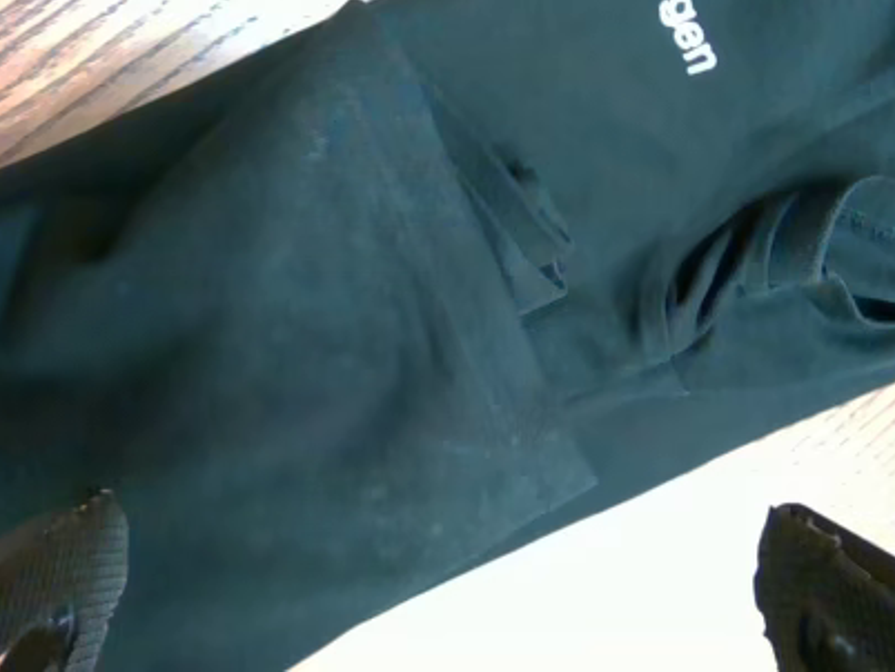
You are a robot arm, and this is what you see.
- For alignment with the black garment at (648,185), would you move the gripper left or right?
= right
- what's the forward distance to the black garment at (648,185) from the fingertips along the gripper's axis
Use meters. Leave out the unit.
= 0.159
